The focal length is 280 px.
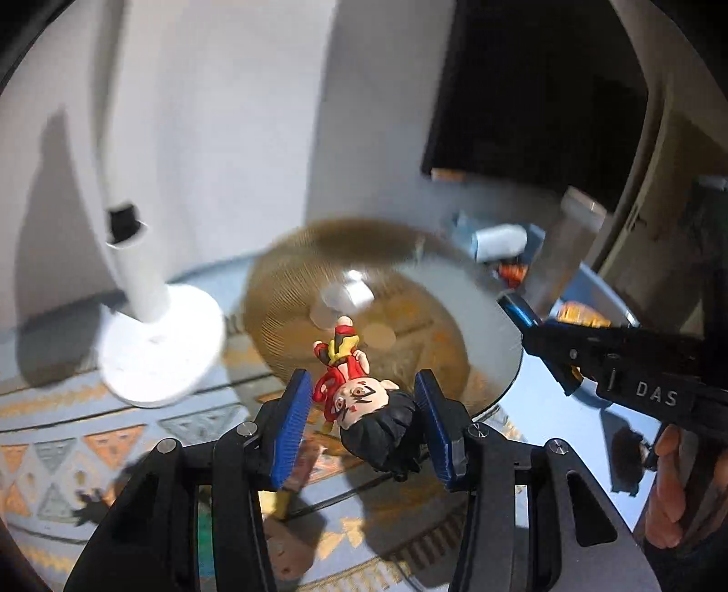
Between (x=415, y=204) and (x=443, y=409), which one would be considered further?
(x=415, y=204)

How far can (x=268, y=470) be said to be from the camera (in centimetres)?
6.4

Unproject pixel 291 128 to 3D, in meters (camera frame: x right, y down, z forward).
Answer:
(-0.076, -0.194, 0.258)

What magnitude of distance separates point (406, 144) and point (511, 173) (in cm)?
14.6

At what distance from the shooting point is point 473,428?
7.7 centimetres

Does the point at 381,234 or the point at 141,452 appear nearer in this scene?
the point at 141,452

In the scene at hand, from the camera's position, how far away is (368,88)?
0.844 ft

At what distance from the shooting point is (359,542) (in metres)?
0.152

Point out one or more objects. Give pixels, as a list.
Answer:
- ribbed amber glass bowl (282, 292)

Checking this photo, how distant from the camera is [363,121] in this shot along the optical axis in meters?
0.288

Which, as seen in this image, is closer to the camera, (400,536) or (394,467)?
(394,467)

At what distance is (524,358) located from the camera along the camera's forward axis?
0.314 m

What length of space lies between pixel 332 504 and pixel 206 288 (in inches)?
10.92

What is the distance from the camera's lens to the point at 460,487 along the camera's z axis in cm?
6.5

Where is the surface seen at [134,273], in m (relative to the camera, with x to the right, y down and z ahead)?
(-0.214, -0.029, 0.199)

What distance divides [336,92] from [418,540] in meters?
0.436

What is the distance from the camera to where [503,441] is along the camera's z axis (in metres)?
0.069

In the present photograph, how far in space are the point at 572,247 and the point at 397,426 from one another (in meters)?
0.356
